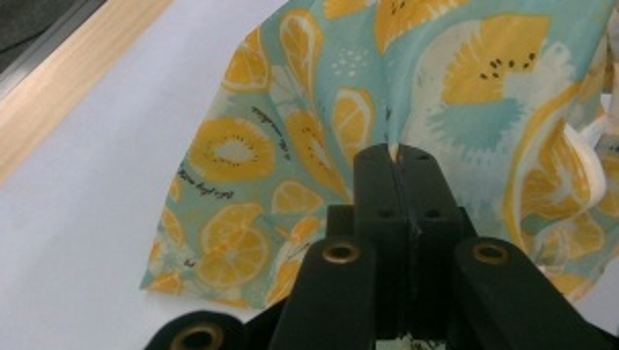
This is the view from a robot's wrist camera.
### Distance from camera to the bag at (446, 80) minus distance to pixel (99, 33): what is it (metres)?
-0.316 metres

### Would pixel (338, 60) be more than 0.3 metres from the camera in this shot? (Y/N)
N

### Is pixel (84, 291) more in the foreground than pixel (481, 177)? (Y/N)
N

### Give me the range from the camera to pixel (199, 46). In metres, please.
0.414 metres

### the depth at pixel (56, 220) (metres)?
0.344 metres

